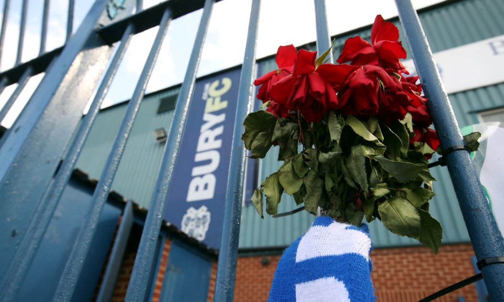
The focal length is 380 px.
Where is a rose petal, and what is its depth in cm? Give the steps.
Location: (354, 49)
Opposite edges: (336, 60), (368, 42)
Size in the image = √((368 - 336)² + (60 - 42)²) = 37 px
Real size ≈ 5.0 cm
Depth = focal length × real size / size in the image = 380 × 5.0 / 37 = 51.4 cm
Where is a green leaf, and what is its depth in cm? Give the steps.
Location: (404, 170)
Opposite edges: (373, 157), (435, 179)
Size in the image = √((435 - 373)² + (179 - 157)²) = 66 px
Real size ≈ 7.2 cm
Depth = focal length × real size / size in the image = 380 × 7.2 / 66 = 41.5 cm
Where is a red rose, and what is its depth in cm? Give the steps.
Location: (310, 87)
Opposite edges: (275, 102), (355, 67)
Size in the image = √((355 - 275)² + (102 - 67)²) = 87 px
Real size ≈ 10.9 cm
Depth = focal length × real size / size in the image = 380 × 10.9 / 87 = 47.6 cm
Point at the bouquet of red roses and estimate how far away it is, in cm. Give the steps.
Location: (349, 137)
Opposite edges: (282, 46), (435, 251)
Size in the image = √((435 - 282)² + (251 - 46)²) = 256 px
Real size ≈ 32.8 cm
Depth = focal length × real size / size in the image = 380 × 32.8 / 256 = 48.7 cm
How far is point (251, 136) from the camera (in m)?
0.543
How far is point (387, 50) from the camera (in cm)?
49.4
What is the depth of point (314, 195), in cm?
48.4
